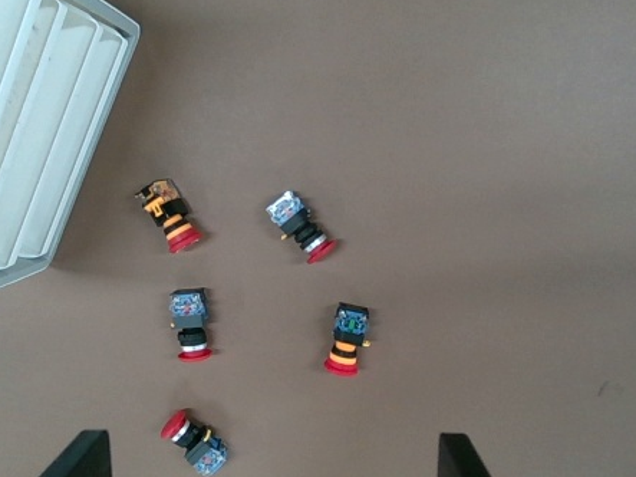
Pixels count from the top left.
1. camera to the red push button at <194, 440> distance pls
Looking through the camera, the red push button at <194, 440> is about 64 cm away.
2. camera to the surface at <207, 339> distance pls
Looking through the camera, the surface at <207, 339> is about 64 cm away.
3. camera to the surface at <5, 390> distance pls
Looking through the camera, the surface at <5, 390> is about 65 cm away.
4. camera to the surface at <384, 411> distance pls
Looking through the camera, the surface at <384, 411> is about 65 cm away.
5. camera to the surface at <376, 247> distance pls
Looking through the camera, the surface at <376, 247> is about 62 cm away.
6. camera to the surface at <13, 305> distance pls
Looking through the camera, the surface at <13, 305> is about 63 cm away.
